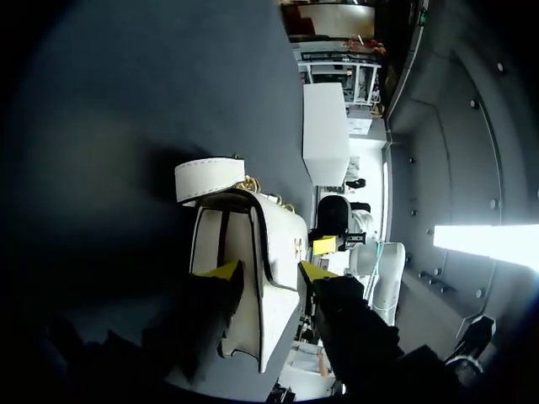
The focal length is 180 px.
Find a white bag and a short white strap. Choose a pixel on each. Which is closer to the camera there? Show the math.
White bag: pixel (244, 225), depth ≈ 11.1 cm
Short white strap: pixel (203, 177), depth ≈ 8.8 cm
Compare the depths: 8.8 < 11.1
Closer to the camera: short white strap
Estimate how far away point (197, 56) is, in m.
0.10
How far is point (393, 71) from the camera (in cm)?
237.7
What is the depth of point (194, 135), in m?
0.11
